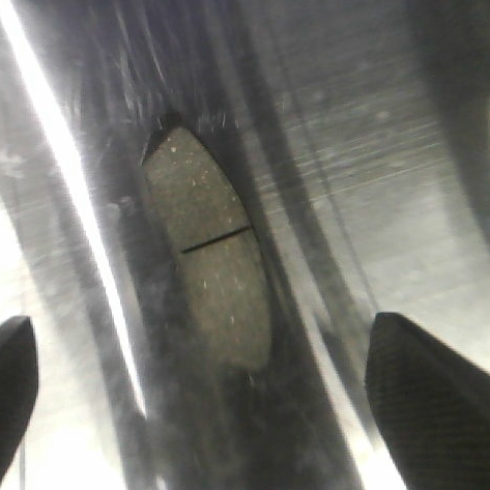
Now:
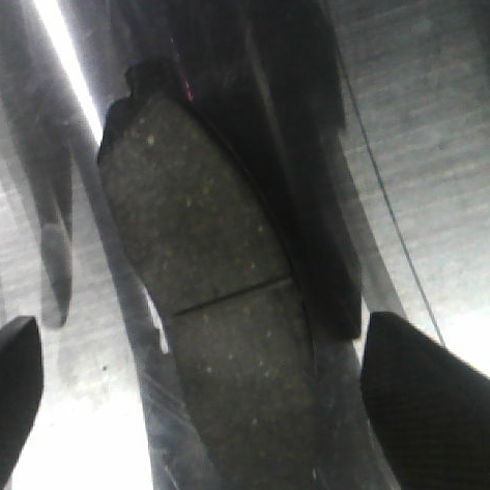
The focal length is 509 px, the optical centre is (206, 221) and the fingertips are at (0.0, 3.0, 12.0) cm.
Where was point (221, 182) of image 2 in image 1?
[211, 172]
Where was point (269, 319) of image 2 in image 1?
[240, 252]
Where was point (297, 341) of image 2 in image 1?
[256, 266]
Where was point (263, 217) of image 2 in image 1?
[235, 192]
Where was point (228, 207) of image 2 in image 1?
[215, 186]
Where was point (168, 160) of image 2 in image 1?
[182, 160]
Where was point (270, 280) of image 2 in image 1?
[239, 229]
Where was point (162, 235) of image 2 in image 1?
[178, 202]
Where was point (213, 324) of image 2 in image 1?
[207, 256]
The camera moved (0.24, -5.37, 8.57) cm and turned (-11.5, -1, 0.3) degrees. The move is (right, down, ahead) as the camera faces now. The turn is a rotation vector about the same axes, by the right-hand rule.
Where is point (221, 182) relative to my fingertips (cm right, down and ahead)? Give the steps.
Same point in image 1: (211, 172)
Lens distortion: small
Corrected for the turn = (211, 172) rotated by (11.5, 1, -0.3) degrees = (220, 65)
Parallax in y = 65 - 182 = -117 px
Pixels from centre = 65 - 221 = -156 px
Depth = (focal length × move down - pixels from centre × move ahead) / parallax = (509 × (-5.37) - (-156) × 8.57) / (-117) = (-2733.33 - (-1336.92)) / (-117) = -1396.41 / (-117) = 11.9 cm
Right of the camera = (x - centre x) × depth / focal length = (221 - 206) × 11.9 / 509 = 0.4 cm
Down from the camera = (y - centre y) × depth / focal length = (182 - 221) × 11.9 / 509 = -0.9 cm
Offset = (right, down, depth) - fingertips = (0.4, -0.9, 11.9) - (0.0, 3.0, 12.0) = (0.4, -3.9, -0.1) cm
Between the fingers? no
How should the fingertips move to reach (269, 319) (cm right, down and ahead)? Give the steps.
Same point in image 1: (240, 252)
Lens distortion: small
Corrected for the turn = (240, 252) rotated by (11.5, 1, -0.3) degrees = (249, 149)
Parallax in y = 149 - 319 = -170 px
Pixels from centre = 149 - 221 = -72 px
Depth = (focal length × move down - pixels from centre × move ahead) / parallax = (509 × (-5.37) - (-72) × 8.57) / (-170) = (-2733.33 - (-617.04)) / (-170) = -2116.29 / (-170) = 12.4 cm
Right of the camera = (x - centre x) × depth / focal length = (269 - 206) × 12.4 / 509 = 1.5 cm
Down from the camera = (y - centre y) × depth / focal length = (319 - 221) × 12.4 / 509 = 2.4 cm
Offset = (right, down, depth) - fingertips = (1.5, 2.4, 12.4) - (0.0, 3.0, 12.0) = (1.5, -0.6, 0.4) cm
Between the fingers? maybe
